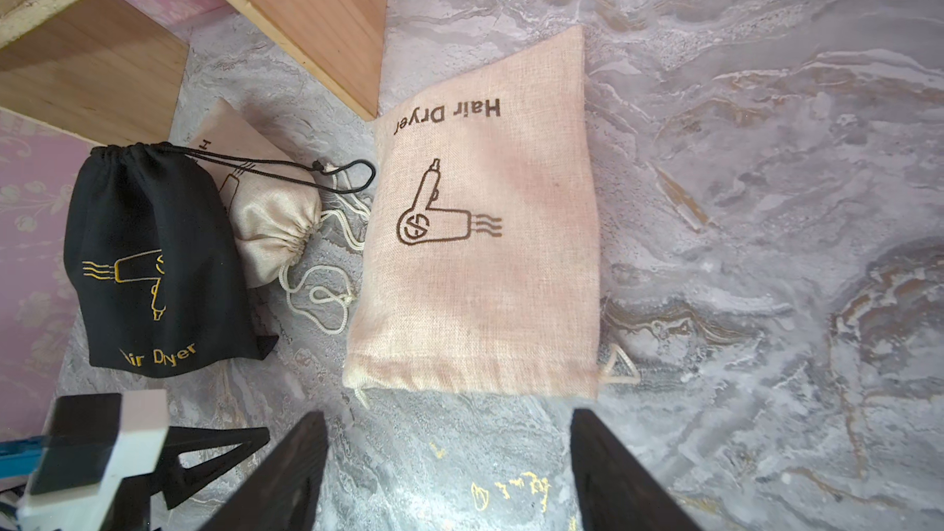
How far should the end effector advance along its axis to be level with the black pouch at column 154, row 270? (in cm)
21.2
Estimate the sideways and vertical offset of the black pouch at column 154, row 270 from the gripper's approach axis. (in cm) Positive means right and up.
-27.0, -8.9
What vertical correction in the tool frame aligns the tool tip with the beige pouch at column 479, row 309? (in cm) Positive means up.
-5.3
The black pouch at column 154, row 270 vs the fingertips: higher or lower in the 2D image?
higher
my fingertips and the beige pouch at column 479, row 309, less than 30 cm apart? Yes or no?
yes
